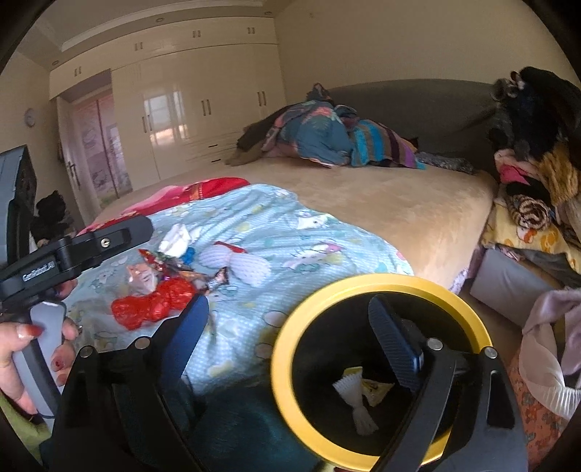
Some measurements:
camera to the spot at 272,420 distance pls
Report lengths in meters. Leave out the unit.
=> 0.164
From the camera's point of view, how much farther is the spot at 222,325 than the spot at 258,388, in meters? Leave out the unit.
=> 0.042
Out of the spot at 381,110 and the spot at 101,215, which is closer in?
=> spot at 101,215
